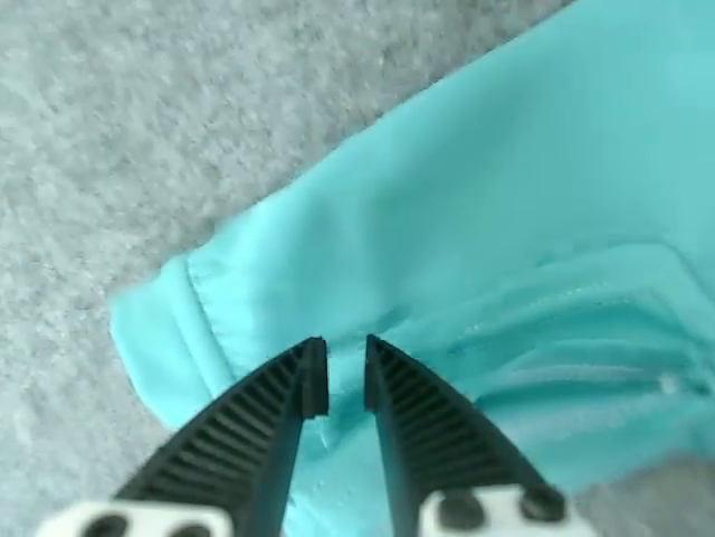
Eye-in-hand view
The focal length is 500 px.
| distance the point at [553, 74] to the teal shirt near [480, 200] (millimetres) | 42 |
| distance the point at [618, 102] to the point at [56, 508] (millimetres) | 245 |
| distance the point at [554, 433] to the point at [114, 481] (millimetres) | 159 |
| distance the point at [96, 307] to the point at [556, 231] (millimetres) | 162 |
| the teal shirt near [480, 200] range from camera (millimetres) | 153 |
| viewer distance to the point at [618, 102] (millimetres) | 147 |
| the point at [114, 481] farther than the point at [554, 433] by (millimetres) | 46 |
